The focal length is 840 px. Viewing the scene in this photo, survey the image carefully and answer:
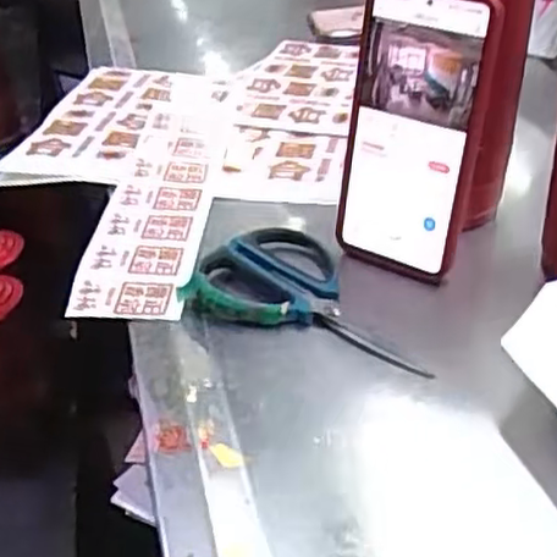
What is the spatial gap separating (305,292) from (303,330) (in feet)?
0.101

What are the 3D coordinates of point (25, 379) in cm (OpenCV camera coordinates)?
(-29.5, 11.8, 98.5)

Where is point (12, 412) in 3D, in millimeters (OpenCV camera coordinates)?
(-302, 152, 961)

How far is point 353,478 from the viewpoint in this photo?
398 millimetres

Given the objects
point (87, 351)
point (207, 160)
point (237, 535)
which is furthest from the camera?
point (87, 351)

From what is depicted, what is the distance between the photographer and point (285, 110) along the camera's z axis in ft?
2.443

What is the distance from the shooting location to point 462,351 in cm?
46.6

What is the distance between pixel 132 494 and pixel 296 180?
0.311m

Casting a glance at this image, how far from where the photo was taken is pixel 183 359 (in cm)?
47.5

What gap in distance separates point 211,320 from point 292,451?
0.116m

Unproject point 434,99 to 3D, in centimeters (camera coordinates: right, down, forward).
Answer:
(9.2, -10.5, 49.5)

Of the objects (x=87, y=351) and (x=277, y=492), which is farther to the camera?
(x=87, y=351)

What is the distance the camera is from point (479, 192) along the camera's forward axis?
566mm

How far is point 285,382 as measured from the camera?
456 millimetres

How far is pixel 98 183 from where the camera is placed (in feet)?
2.105

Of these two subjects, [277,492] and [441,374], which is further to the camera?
[441,374]

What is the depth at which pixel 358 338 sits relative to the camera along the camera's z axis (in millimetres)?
479

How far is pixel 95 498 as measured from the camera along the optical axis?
96.2cm

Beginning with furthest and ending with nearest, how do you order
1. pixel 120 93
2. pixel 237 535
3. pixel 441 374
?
pixel 120 93
pixel 441 374
pixel 237 535

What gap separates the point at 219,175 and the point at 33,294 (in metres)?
0.535

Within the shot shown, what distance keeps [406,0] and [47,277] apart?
0.752 meters

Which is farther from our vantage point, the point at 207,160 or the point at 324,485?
the point at 207,160

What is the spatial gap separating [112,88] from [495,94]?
391 millimetres
